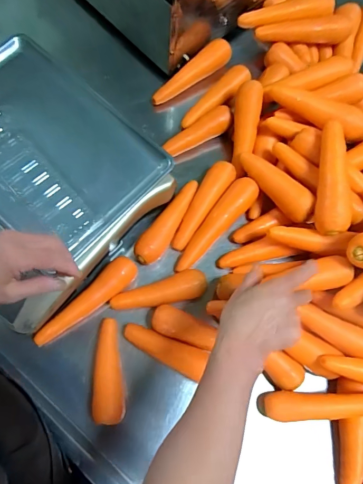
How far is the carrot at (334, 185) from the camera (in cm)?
52.9
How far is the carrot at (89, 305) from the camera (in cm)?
54.5
